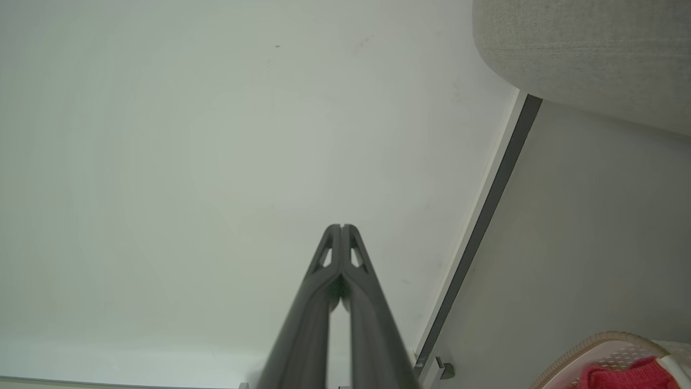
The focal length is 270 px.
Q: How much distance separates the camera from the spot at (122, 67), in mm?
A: That's 501 mm.
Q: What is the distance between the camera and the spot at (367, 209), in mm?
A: I'd say 707 mm.
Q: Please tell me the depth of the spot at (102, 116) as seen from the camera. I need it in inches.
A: That's 21.3 in.
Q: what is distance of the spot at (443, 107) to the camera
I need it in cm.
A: It's roughly 58.6 cm from the lens.
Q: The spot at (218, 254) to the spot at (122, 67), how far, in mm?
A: I'd say 478 mm.
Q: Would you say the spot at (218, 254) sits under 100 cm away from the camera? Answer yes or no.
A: Yes
